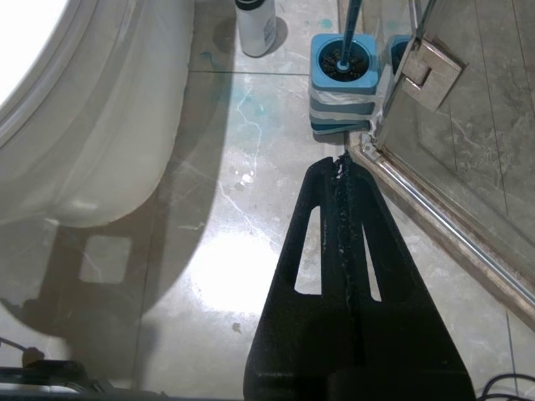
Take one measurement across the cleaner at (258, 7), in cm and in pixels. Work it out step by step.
True size ≈ 6.7 cm
Edges: (236, 9), (274, 6)
Size in the image = √((274 − 236)² + (9 − 6)²) = 38 px
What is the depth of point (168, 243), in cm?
69.8
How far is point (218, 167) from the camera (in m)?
0.746
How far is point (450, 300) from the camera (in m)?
0.657
